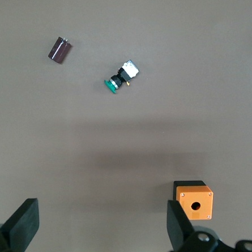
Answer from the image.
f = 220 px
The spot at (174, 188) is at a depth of 22 inches.
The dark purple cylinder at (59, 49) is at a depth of 19 inches.
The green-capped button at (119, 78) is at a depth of 19 inches.
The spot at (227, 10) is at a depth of 19 inches.
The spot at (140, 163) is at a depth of 22 inches.
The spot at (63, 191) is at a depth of 22 inches.
